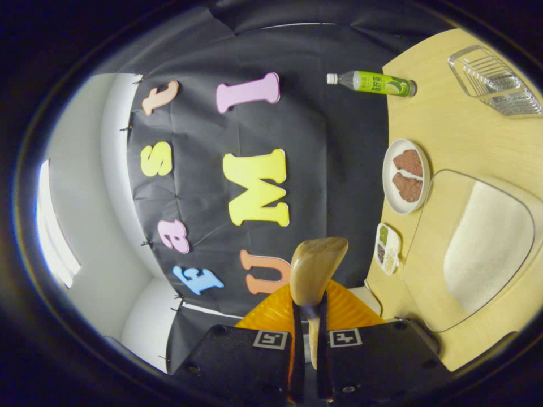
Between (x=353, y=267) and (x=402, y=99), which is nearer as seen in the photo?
(x=402, y=99)

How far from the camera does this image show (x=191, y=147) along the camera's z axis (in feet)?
2.49

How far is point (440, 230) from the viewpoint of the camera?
0.26 metres

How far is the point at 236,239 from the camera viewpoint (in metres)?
0.83

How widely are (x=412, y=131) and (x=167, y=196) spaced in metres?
1.08

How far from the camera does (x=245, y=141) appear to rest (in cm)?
70.3

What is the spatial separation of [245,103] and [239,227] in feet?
1.99

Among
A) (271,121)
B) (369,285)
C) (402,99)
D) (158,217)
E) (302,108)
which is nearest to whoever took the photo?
(402,99)

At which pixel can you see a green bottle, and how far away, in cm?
(376, 83), 25.5 cm

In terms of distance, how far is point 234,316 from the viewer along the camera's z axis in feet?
3.15

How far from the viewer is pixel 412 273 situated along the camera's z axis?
1.204ft

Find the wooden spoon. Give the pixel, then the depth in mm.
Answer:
[317, 265], 88 mm

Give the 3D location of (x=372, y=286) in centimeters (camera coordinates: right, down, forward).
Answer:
(45.7, 44.9, 66.8)

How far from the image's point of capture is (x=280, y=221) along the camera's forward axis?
76.1 centimetres

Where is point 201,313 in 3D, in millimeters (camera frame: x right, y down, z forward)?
(-549, 874, 1003)

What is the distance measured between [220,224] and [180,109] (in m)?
0.69

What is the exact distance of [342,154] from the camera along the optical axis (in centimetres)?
62.3

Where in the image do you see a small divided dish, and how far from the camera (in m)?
(387, 249), 0.535 m

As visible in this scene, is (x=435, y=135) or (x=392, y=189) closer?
(x=435, y=135)

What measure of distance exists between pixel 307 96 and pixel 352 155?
317mm

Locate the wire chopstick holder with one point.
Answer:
[495, 79]
